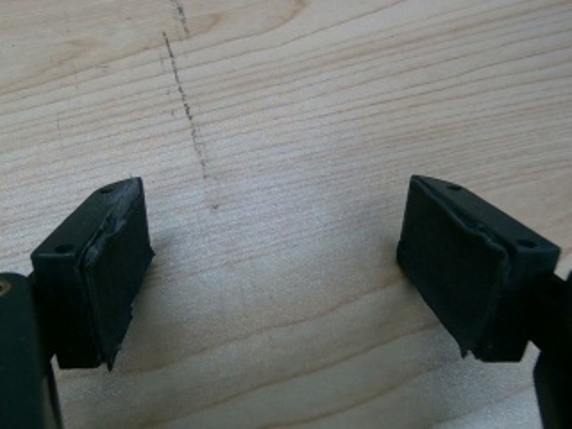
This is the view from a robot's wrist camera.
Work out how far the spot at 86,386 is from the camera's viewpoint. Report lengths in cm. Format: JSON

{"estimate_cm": 9.1}

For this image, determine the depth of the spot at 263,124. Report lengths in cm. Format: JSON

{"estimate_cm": 13.1}

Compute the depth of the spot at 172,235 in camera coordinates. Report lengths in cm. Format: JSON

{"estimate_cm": 11.1}

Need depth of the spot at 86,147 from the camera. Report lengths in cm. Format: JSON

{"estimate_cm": 12.0}

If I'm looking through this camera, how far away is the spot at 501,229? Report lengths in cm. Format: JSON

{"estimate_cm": 7.5}

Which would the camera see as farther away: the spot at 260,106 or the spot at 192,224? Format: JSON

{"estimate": "spot at 260,106"}

